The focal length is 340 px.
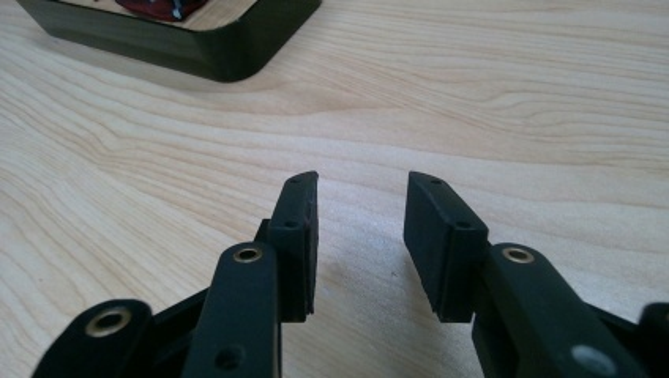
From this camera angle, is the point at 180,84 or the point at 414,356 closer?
the point at 414,356

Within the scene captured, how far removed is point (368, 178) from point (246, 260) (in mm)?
78

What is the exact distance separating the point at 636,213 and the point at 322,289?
0.108 meters

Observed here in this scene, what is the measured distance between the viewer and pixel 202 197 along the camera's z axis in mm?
143

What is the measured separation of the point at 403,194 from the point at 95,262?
122 mm

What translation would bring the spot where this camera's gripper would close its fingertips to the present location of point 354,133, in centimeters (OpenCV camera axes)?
(0.0, -3.1, 3.8)

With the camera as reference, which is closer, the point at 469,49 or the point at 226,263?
the point at 226,263

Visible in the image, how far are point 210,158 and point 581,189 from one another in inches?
5.82

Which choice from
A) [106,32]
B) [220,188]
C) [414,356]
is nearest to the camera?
[414,356]

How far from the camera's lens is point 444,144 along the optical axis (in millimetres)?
140

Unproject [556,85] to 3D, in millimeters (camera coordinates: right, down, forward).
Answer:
(97, -45, 149)

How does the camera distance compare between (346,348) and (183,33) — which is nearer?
(346,348)

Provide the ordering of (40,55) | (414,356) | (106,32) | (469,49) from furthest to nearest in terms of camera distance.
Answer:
1. (40,55)
2. (106,32)
3. (469,49)
4. (414,356)

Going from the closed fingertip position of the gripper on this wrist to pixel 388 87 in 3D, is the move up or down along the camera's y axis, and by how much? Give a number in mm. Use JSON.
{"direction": "up", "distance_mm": 55}

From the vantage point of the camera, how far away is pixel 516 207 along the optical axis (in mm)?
121

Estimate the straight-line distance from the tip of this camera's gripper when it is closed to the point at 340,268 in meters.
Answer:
0.023

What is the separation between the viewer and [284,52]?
190mm

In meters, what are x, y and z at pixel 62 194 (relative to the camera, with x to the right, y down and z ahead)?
(-0.124, 0.003, 0.156)

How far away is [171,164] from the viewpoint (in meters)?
0.156

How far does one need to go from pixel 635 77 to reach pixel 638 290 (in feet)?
0.316

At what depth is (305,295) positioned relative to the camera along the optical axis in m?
0.076

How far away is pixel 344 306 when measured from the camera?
110 mm

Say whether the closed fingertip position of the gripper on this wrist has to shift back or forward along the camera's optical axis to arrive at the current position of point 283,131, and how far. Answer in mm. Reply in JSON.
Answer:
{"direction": "forward", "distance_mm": 44}

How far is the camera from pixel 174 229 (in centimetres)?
13.6

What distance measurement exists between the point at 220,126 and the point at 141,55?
8.6cm

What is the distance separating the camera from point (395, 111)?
0.154 metres

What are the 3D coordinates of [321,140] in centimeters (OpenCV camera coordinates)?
(-0.6, -2.1, 15.0)
